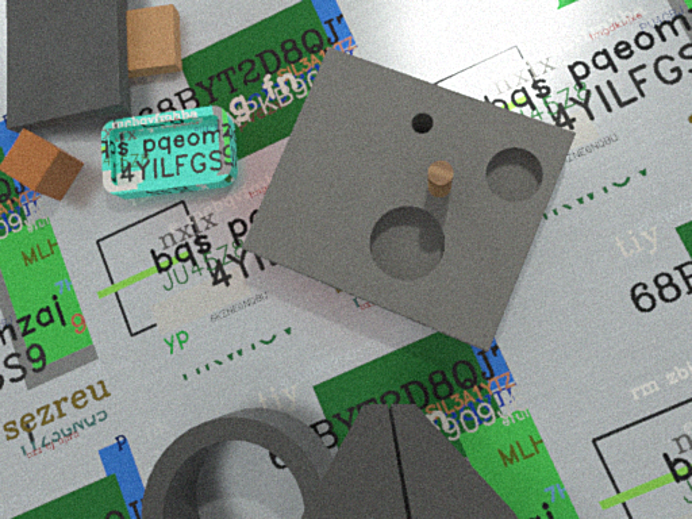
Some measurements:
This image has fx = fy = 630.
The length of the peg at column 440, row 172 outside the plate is 29 mm.
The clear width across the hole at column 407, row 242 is 42 mm.
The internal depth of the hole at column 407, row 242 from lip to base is 13 mm.
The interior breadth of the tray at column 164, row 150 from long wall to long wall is 38 mm.
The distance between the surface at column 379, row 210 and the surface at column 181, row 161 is 134 mm.
